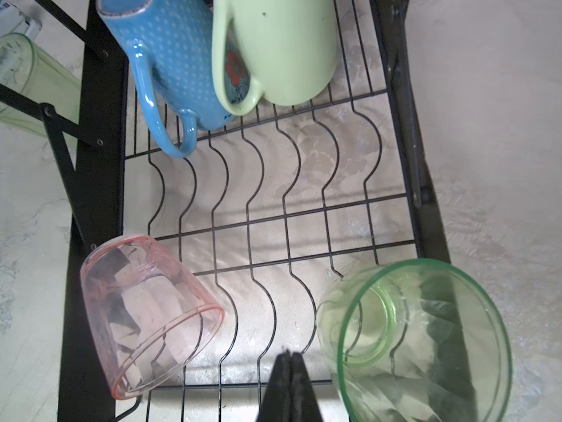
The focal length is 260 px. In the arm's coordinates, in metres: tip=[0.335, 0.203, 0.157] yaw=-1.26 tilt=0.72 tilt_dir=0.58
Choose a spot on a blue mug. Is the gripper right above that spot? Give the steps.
Blue mug: pixel (162, 31)
Where the gripper would land: (326, 323)
Gap right in the image: about -0.093 m
Gap up in the image: about 0.187 m
Image right, in the arm's axes = (cos(yaw), sin(yaw)) = (cos(-1.26), sin(-1.26)) = (0.306, -0.952)
Image up, in the arm's axes = (-sin(yaw), cos(yaw)) = (0.952, 0.306)
Move = gap right * image right + gap up * image up = -0.093 * (0.306, -0.952) + 0.187 * (0.952, 0.306) = (0.150, 0.146) m
New position = tip + move = (0.335, 0.203) + (0.150, 0.146) = (0.485, 0.349) m
Distance to move = sqrt(0.150^2 + 0.146^2) = 0.209 m
Lined up (within 0.02 m)? 0.209 >= 0.02, so no
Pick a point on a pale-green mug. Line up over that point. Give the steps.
Pale-green mug: pixel (286, 35)
Where the gripper would land: (326, 323)
Gap right in the image: about -0.013 m
Gap up in the image: about 0.190 m
Image right, in the arm's axes = (cos(yaw), sin(yaw)) = (cos(-1.26), sin(-1.26)) = (0.306, -0.952)
Image up, in the arm's axes = (-sin(yaw), cos(yaw)) = (0.952, 0.306)
Move = gap right * image right + gap up * image up = -0.013 * (0.306, -0.952) + 0.190 * (0.952, 0.306) = (0.177, 0.071) m
New position = tip + move = (0.335, 0.203) + (0.177, 0.071) = (0.512, 0.274) m
Distance to move = sqrt(0.177^2 + 0.071^2) = 0.191 m
Lined up before moving (within 0.02 m)? 0.191 >= 0.02, so no
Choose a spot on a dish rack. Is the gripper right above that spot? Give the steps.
Dish rack: pixel (299, 194)
Where the gripper would land: (326, 323)
Gap right in the image: about -0.019 m
Gap up in the image: about 0.107 m
Image right, in the arm's axes = (cos(yaw), sin(yaw)) = (cos(-1.26), sin(-1.26)) = (0.306, -0.952)
Image up, in the arm's axes = (-sin(yaw), cos(yaw)) = (0.952, 0.306)
Move = gap right * image right + gap up * image up = -0.019 * (0.306, -0.952) + 0.107 * (0.952, 0.306) = (0.096, 0.051) m
New position = tip + move = (0.335, 0.203) + (0.096, 0.051) = (0.431, 0.254) m
Distance to move = sqrt(0.096^2 + 0.051^2) = 0.109 m
Lined up (within 0.02 m)? 0.109 >= 0.02, so no
